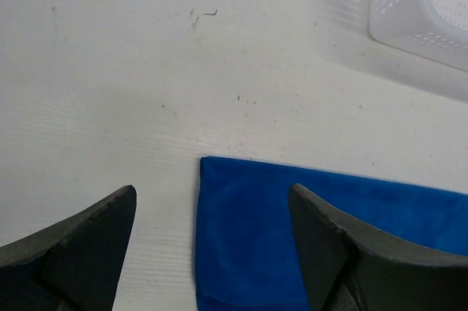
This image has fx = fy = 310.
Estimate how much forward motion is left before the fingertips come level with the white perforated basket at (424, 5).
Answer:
19.4 centimetres
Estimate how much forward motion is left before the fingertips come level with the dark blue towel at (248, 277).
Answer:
1.6 centimetres
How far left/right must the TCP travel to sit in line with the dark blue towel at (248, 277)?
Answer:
right: 2.7 centimetres
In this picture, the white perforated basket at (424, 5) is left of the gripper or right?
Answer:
right
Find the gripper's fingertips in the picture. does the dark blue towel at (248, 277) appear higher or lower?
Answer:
lower
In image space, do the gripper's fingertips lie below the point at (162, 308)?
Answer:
no
